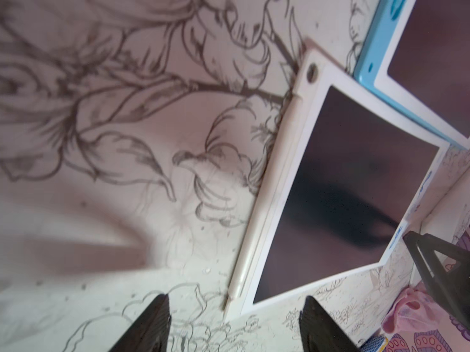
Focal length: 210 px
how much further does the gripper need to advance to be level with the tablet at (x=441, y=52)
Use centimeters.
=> 11.5 cm ahead.
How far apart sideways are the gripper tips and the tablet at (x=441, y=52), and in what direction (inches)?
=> Just about 5.8 in right.
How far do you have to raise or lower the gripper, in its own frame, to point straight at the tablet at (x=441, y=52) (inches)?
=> Go 3.9 in up.
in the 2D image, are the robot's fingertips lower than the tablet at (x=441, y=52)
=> Yes.
